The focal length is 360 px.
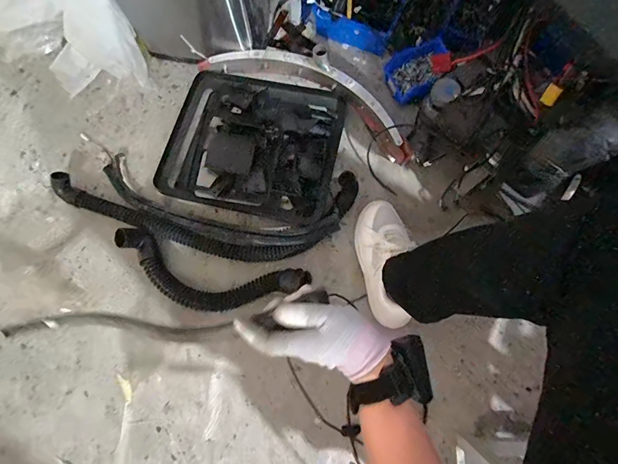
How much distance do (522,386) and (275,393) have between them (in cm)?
49.8

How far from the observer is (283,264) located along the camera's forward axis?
77.0 cm

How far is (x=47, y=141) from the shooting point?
0.88m

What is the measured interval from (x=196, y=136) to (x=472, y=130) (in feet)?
1.95

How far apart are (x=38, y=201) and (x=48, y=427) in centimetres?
49.3

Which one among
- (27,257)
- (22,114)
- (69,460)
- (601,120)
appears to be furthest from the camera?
(22,114)

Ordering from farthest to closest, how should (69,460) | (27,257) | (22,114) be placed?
(22,114) → (27,257) → (69,460)

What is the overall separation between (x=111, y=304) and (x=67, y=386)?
0.584 ft

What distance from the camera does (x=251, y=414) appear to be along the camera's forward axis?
28.41 inches

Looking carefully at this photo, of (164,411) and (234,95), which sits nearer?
(164,411)

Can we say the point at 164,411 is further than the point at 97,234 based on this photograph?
No

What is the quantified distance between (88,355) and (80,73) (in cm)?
67.5

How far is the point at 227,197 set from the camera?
31.29 inches

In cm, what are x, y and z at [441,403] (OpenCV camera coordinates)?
(26.7, 34.5, 71.3)

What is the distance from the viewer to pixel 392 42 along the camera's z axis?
2.861ft

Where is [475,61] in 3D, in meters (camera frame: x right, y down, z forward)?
(0.329, -0.337, 0.708)

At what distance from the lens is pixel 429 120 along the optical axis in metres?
0.76

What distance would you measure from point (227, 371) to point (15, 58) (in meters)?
0.93

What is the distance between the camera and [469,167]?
2.464 ft

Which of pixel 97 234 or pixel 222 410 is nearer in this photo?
pixel 222 410

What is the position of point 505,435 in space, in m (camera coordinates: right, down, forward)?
(0.381, 0.396, 0.690)

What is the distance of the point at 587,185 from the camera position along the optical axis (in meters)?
0.61

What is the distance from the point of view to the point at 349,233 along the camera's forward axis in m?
0.79
